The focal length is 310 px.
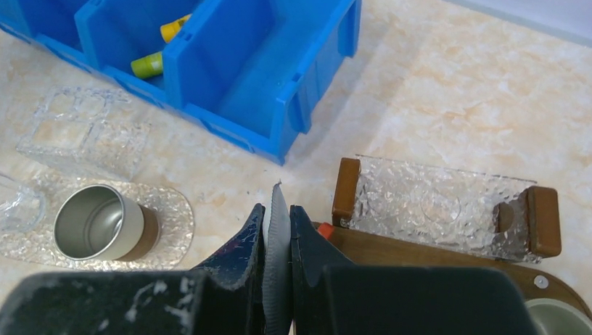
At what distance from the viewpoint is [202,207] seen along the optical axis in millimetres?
393

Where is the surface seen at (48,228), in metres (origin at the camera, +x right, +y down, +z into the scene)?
(-0.330, 0.082, 0.410)

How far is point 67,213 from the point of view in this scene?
326mm

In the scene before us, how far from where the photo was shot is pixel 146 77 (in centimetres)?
46.8

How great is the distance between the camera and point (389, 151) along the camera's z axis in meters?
0.39

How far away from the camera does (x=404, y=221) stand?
0.953 ft

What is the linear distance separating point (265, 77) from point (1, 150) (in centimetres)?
42.2

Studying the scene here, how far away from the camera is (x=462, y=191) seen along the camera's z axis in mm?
295

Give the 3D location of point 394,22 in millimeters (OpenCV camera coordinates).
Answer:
(145, -215, 464)

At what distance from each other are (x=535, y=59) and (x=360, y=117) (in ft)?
0.79

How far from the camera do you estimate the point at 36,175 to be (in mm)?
445

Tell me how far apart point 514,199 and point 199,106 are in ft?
1.20

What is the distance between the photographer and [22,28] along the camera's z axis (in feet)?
1.52

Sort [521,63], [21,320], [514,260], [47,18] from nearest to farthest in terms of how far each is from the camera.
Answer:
1. [21,320]
2. [514,260]
3. [521,63]
4. [47,18]

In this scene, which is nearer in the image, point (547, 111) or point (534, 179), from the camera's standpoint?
point (534, 179)

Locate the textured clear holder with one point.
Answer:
(441, 205)

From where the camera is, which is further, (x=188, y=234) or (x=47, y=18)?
(x=47, y=18)

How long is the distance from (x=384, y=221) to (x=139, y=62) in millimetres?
406
